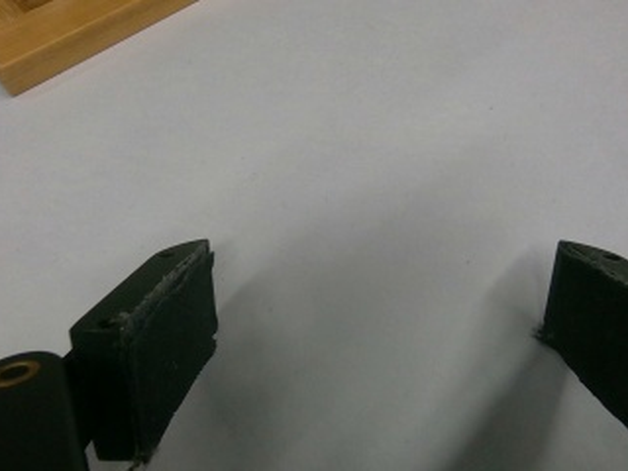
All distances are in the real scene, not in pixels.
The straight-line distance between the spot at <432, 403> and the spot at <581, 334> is 39 mm.
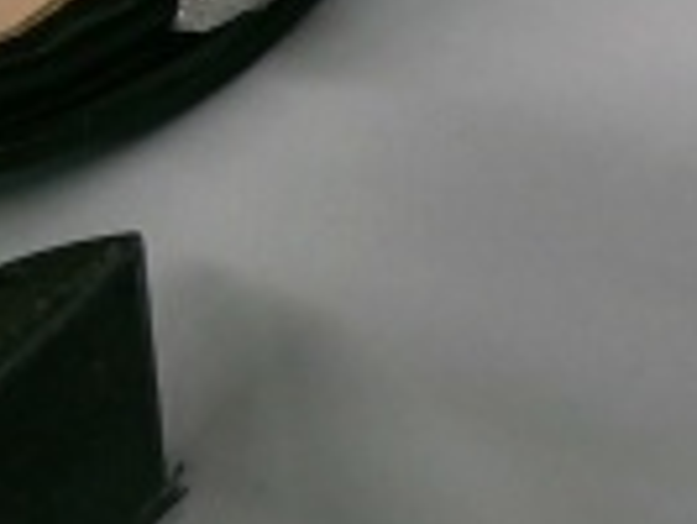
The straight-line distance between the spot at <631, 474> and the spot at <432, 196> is 41 mm.
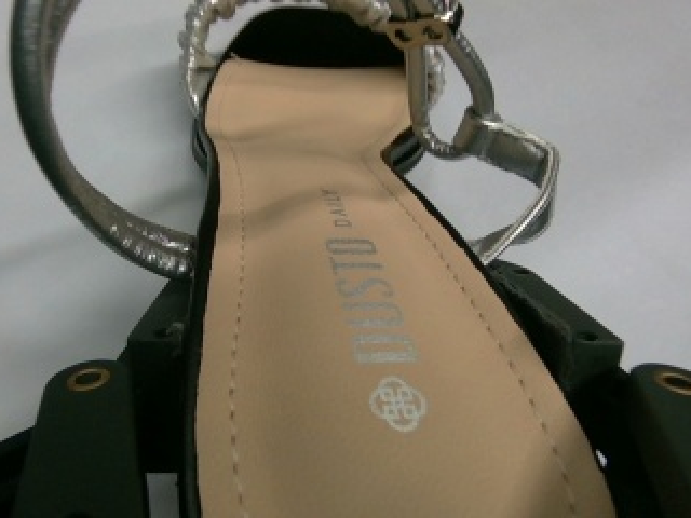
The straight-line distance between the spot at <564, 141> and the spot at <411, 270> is 171 mm.
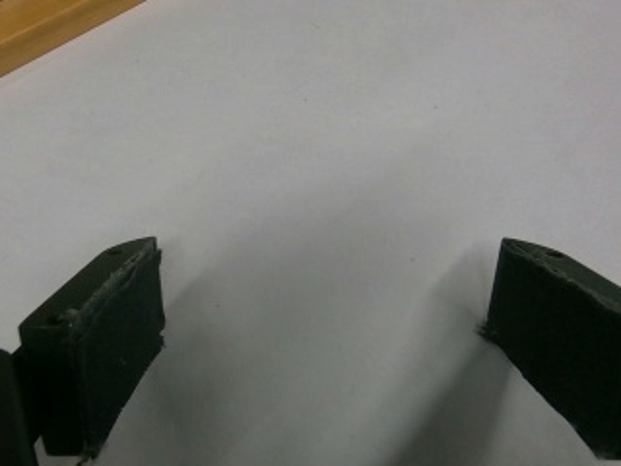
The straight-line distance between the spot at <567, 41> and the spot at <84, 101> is 178 mm.
